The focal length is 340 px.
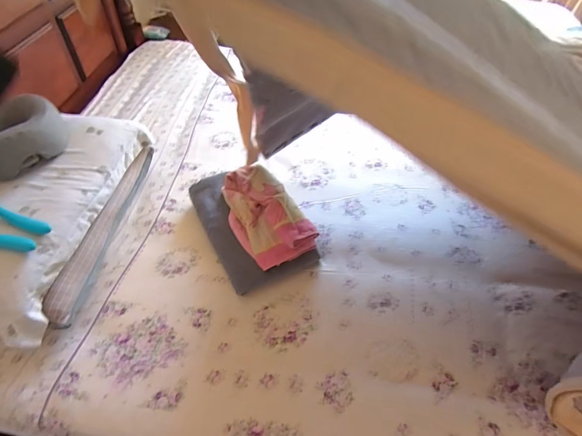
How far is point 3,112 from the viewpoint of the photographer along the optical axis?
0.82 m

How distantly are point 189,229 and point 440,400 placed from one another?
0.81 metres

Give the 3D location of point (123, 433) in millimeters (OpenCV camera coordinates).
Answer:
(-361, 462, 711)

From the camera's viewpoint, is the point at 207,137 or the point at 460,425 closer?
the point at 460,425

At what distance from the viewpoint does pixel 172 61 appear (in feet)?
5.39

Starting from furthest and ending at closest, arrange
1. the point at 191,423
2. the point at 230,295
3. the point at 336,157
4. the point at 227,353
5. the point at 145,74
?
the point at 145,74 → the point at 336,157 → the point at 230,295 → the point at 227,353 → the point at 191,423

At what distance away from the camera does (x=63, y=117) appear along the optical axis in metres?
0.96

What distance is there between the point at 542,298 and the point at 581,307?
0.272ft

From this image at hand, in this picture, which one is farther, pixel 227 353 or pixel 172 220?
pixel 172 220

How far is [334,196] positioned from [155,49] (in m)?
1.27

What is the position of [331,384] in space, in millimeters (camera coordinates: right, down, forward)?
(93, 391, 809)

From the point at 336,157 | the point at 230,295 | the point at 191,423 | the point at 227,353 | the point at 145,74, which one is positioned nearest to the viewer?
the point at 191,423

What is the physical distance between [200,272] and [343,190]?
0.57 meters

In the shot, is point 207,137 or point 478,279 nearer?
point 478,279

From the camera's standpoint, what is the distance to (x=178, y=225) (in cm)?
108.1

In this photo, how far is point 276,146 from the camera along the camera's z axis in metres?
1.05

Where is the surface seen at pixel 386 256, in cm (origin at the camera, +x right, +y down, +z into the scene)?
(28.7, 11.8, 106.4)

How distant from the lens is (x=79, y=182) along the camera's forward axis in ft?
2.96

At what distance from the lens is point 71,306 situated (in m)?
0.82

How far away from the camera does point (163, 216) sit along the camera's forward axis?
1.09 metres

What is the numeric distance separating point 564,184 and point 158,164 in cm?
121.7

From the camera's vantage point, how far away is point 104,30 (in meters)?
1.45

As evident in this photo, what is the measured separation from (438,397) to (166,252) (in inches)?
31.43
